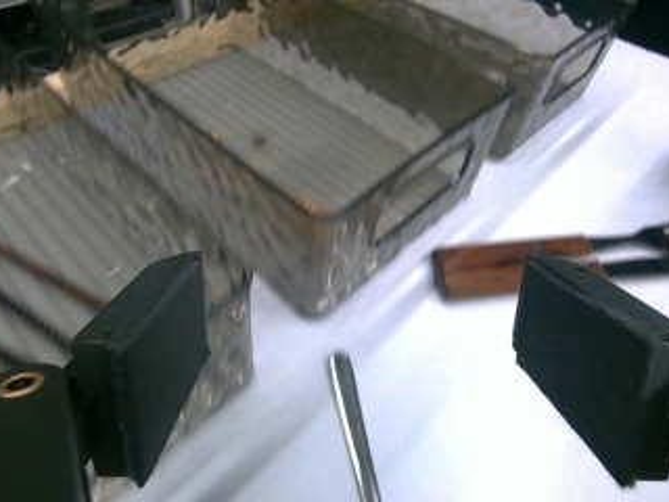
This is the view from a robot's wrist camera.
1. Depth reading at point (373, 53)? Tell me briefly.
30.1 centimeters, roughly.
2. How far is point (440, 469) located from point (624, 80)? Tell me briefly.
Roughly 39.7 centimeters in a straight line.
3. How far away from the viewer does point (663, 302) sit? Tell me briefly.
26.0 centimeters, roughly.
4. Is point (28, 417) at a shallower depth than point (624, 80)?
Yes.
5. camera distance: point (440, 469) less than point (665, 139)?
Yes.
